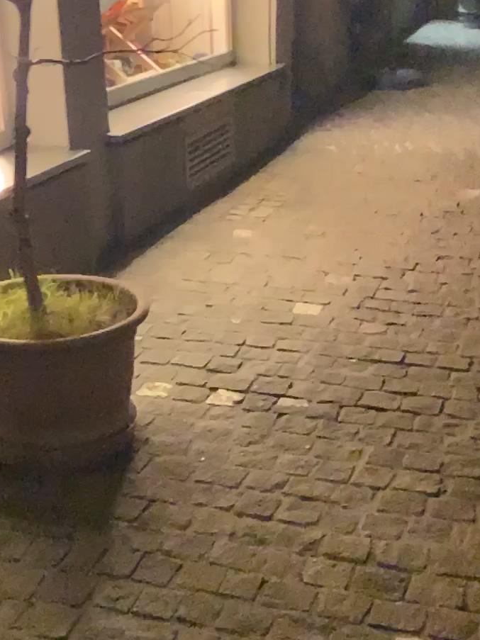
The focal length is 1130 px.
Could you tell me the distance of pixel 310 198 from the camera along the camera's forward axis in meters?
5.01

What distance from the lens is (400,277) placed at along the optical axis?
13.3 feet

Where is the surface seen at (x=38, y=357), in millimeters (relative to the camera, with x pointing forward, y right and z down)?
(2552, -457, 85)

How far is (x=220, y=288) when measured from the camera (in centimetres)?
398

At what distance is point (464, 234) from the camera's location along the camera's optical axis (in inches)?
178

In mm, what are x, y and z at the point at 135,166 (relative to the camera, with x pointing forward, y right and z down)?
(4484, -414, -598)

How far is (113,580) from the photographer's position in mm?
2259

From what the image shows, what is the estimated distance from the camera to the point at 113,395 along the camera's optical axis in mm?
2731

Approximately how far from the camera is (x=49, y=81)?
397cm

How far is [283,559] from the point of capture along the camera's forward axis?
2.34m

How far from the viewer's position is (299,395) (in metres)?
3.13
